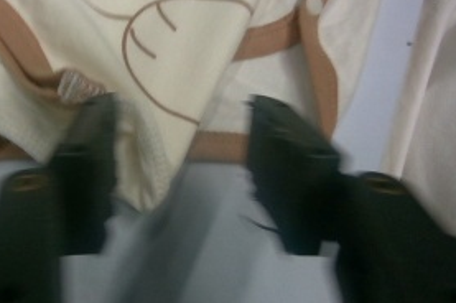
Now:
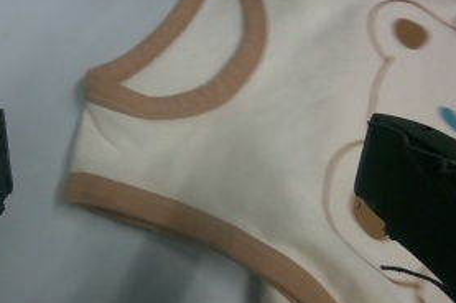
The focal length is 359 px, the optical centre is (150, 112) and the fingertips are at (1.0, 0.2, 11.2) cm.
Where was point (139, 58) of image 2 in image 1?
out of view
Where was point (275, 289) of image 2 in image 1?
out of view
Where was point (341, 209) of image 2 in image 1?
out of view
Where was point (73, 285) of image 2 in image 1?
out of view
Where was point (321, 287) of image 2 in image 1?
[4, 0]
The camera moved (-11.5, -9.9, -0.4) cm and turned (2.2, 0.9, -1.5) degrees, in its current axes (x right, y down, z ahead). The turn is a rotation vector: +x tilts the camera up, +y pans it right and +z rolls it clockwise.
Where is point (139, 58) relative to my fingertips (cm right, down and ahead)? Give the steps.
Same point in image 1: out of view, so can't triangulate
Estimated depth ≈ 17.4 cm
Right of the camera = (x - centre x) × depth / focal length = (139 - 150) × 17.4 / 359 = -0.5 cm
Down from the camera = (y - centre y) × depth / focal length = (58 - 112) × 17.4 / 359 = -2.6 cm
Offset = (right, down, depth) - fingertips = (-0.5, -2.6, 17.4) - (1.0, 0.2, 11.2) = (-1.5, -2.8, 6.2) cm
Between the fingers? no
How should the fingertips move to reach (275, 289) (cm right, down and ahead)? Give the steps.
Same point in image 1: out of view, so can't triangulate
Estimated depth ≈ 12.8 cm
Right of the camera = (x - centre x) × depth / focal length = (275 - 150) × 12.8 / 359 = 4.5 cm
Down from the camera = (y - centre y) × depth / focal length = (289 - 112) × 12.8 / 359 = 6.3 cm
Offset = (right, down, depth) - fingertips = (4.5, 6.3, 12.8) - (1.0, 0.2, 11.2) = (3.5, 6.1, 1.6) cm
Between the fingers? no
